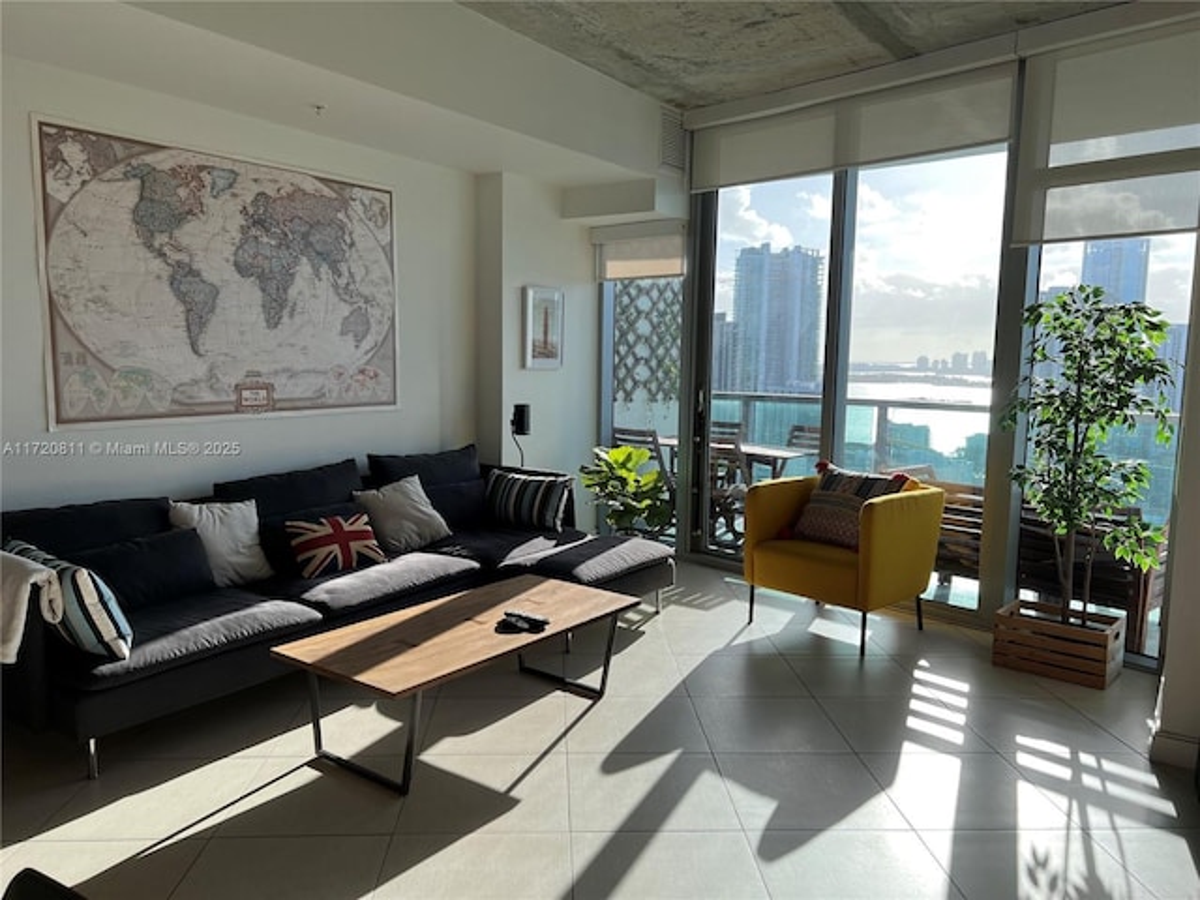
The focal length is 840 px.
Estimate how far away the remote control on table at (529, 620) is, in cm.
306.1
